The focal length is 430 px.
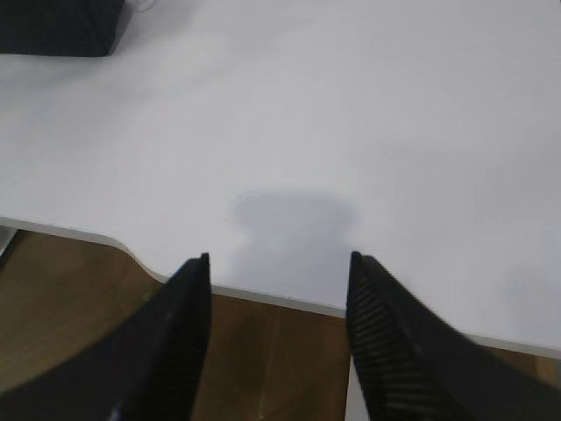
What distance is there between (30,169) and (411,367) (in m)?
0.402

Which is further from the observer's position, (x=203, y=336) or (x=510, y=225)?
(x=510, y=225)

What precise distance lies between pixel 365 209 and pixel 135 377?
31.6 centimetres

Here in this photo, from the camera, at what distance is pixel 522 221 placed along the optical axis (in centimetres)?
36.5

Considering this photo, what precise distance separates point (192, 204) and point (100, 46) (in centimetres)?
23.0

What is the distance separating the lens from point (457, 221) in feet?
1.191

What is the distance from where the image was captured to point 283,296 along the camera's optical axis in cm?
32.1

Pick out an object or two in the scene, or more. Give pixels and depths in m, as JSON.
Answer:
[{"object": "bag", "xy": [57, 26], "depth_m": 0.449}]

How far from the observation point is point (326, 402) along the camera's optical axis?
98.1 cm

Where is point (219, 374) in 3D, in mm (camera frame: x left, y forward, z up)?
(148, 1017, -424)

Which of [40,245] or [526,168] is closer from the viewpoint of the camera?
[526,168]

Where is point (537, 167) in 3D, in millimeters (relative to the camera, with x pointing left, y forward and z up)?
(-235, 399, 25)

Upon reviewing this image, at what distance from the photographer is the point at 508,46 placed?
19.80 inches

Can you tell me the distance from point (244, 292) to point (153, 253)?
3.15 inches

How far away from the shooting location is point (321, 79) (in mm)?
464

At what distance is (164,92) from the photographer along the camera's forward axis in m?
0.447

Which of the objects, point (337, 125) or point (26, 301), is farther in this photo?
point (26, 301)

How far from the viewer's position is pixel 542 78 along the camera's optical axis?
47.2 centimetres
